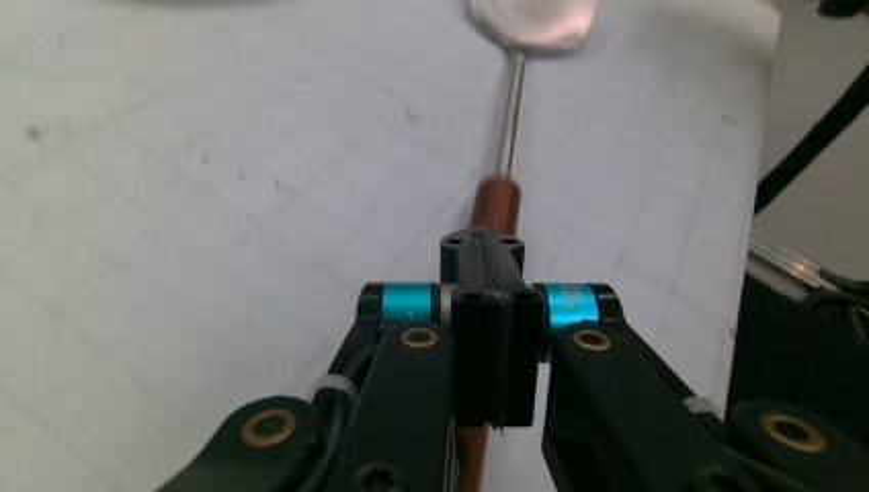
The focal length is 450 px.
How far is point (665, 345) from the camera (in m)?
0.16
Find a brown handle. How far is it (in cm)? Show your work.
Position in the image: (497, 201)
Edges: (477, 199), (517, 208)
Apparent span = sqrt((517 - 477)^2 + (208 - 199)^2) = 41 px
Physical span: about 1.6 cm
Depth = focal length * physical span / apparent span = 450 * 1.6 / 41 = 17.6 cm
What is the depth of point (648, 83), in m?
0.28
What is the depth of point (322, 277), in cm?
15.3
